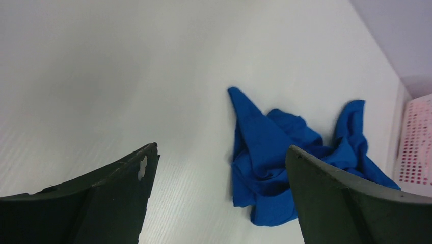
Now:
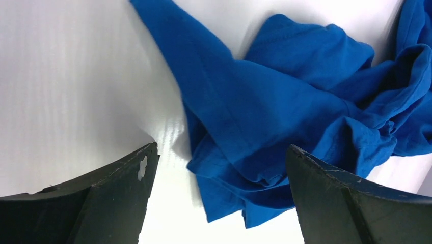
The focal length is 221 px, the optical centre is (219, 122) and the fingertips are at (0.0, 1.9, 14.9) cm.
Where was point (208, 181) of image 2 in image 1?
[239, 180]
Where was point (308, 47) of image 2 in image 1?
[289, 120]
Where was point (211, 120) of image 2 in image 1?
[249, 140]
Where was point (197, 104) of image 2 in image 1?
[245, 129]
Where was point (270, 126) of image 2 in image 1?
[273, 150]
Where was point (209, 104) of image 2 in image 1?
[250, 131]
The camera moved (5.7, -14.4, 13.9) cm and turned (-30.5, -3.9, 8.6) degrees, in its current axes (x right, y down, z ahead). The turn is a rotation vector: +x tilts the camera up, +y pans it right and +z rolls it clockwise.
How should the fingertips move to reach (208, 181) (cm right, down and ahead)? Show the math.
Match in image 1: (239, 180)
Lens distortion: small
Corrected for the turn = (239, 180) rotated by (30.5, 3.9, -8.6) degrees = (254, 55)
Disparity in y = 55 − 181 = -126 px
Pixels from centre = 55 − 122 = -67 px
Depth = (focal length × move down − pixels from centre × move ahead) / disparity = (221 × (-14.4) − (-67) × 13.9) / (-126) = (-3182.4 − (-931.3)) / (-126) = -2251.1 / (-126) = 17.9 cm
Right of the camera = (x − centre x) × depth / focal length = (208 − 219) × 17.9 / 221 = -0.9 cm
Down from the camera = (y − centre y) × depth / focal length = (181 − 122) × 17.9 / 221 = 4.8 cm
Offset = (right, down, depth) − fingertips = (-0.9, 4.8, 17.9) − (0.0, 1.9, 14.9) = (-0.9, 2.9, 3.0) cm
Would closing now pinch that exact spot? no
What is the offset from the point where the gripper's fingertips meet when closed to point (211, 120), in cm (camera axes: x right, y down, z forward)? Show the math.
Match in image 1: (249, 140)
Lens distortion: small
Corrected for the turn = (249, 140) rotated by (30.5, 3.9, -8.6) degrees = (262, 8)
Disparity in y = 8 − 120 = -112 px
Pixels from centre = 8 − 122 = -114 px
Depth = (focal length × move down − pixels from centre × move ahead) / disparity = (221 × (-14.4) − (-114) × 13.9) / (-112) = (-3182.4 − (-1584.6)) / (-112) = -1597.8 / (-112) = 14.3 cm
Right of the camera = (x − centre x) × depth / focal length = (211 − 219) × 14.3 / 221 = -0.5 cm
Down from the camera = (y − centre y) × depth / focal length = (120 − 122) × 14.3 / 221 = -0.1 cm
Offset = (right, down, depth) − fingertips = (-0.5, -0.1, 14.3) − (0.0, 1.9, 14.9) = (-0.5, -2.0, -0.6) cm
Would closing now pinch that exact spot? maybe
